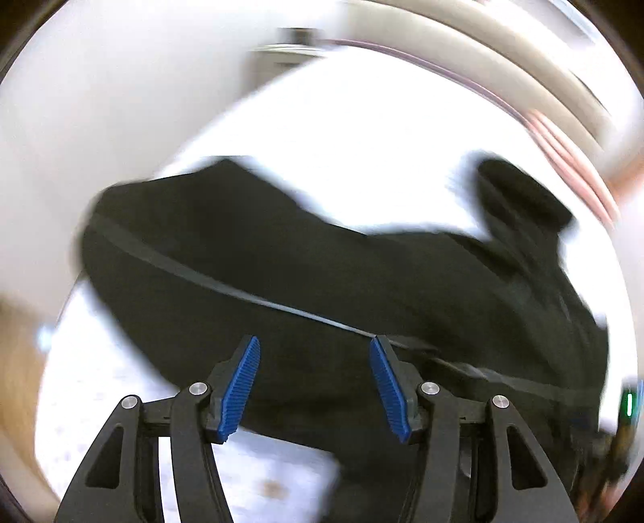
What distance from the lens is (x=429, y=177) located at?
0.328 metres

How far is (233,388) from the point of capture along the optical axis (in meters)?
0.078

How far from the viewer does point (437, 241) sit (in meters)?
0.251

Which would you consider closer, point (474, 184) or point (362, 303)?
point (362, 303)

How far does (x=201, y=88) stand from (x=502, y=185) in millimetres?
1313

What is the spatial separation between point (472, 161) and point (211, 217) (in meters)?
0.490

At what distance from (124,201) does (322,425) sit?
32.6 centimetres

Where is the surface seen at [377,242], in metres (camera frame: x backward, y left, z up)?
(-0.247, -0.063, 0.033)

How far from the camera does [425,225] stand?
10.83 inches

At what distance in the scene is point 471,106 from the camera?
0.662 meters

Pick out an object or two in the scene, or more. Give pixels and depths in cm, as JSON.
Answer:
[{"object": "sleeve", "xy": [519, 197], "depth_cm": 31.0}]

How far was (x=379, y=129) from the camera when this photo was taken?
0.378 metres

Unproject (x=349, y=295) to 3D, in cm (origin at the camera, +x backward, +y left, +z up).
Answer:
(-21.8, -2.9, -1.8)

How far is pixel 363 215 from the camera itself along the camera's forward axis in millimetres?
270

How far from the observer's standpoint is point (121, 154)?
0.664m

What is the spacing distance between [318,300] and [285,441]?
121 mm

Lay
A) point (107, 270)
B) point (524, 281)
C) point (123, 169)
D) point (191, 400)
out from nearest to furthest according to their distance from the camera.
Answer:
point (191, 400) < point (107, 270) < point (524, 281) < point (123, 169)

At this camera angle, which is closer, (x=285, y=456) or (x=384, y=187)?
(x=285, y=456)
